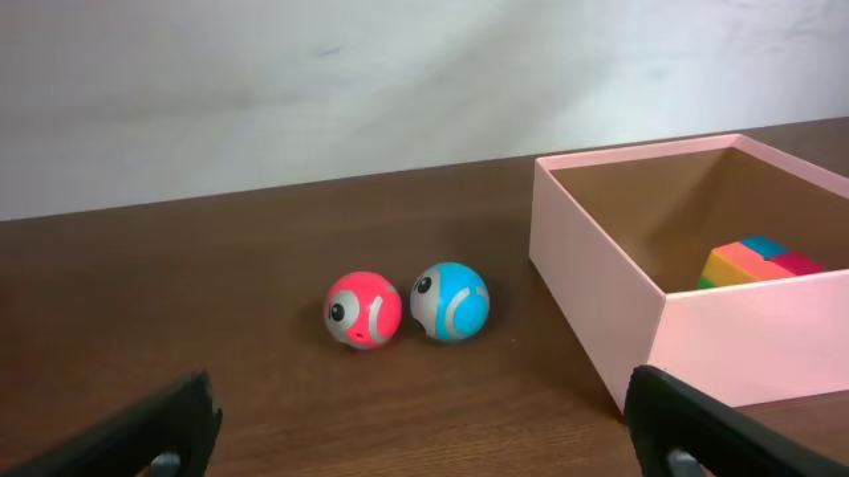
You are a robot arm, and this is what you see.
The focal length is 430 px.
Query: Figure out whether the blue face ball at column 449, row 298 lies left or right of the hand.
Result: Right, that's it.
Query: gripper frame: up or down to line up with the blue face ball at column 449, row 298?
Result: Move the gripper down.
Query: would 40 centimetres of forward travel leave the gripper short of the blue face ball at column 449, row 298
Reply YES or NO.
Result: NO.
